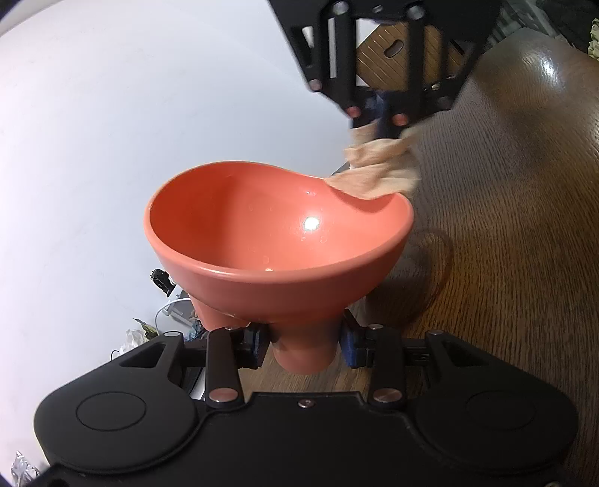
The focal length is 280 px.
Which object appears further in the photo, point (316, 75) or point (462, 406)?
point (316, 75)

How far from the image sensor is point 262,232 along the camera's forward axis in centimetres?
19.7

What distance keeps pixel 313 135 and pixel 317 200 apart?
3.011ft

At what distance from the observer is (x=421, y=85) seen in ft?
0.403

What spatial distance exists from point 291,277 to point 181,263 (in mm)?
39

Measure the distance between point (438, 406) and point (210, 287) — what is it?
0.260 ft

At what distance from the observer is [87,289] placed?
551 millimetres

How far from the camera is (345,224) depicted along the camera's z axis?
187 millimetres

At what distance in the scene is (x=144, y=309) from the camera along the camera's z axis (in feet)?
2.028

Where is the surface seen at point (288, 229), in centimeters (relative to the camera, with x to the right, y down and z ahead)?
(-1.3, -1.4, 20.0)

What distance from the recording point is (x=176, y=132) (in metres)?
0.754

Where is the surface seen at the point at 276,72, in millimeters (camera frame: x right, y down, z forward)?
(-126, -747, 1001)

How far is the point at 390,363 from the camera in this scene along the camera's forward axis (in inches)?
3.13

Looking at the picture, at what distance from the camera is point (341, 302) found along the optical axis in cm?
10.4

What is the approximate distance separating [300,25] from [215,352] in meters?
0.161

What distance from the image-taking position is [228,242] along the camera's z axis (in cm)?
18.7

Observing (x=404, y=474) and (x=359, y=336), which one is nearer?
(x=404, y=474)

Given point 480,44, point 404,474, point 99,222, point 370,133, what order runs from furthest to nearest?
point 99,222 > point 370,133 > point 480,44 > point 404,474

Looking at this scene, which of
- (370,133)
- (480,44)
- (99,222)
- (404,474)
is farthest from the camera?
(99,222)

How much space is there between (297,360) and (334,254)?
0.253 ft

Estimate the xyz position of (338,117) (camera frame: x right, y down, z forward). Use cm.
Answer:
(13.9, -57.5, 111.9)

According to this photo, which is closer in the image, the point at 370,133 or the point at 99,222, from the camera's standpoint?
the point at 370,133

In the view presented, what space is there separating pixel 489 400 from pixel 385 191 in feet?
0.432
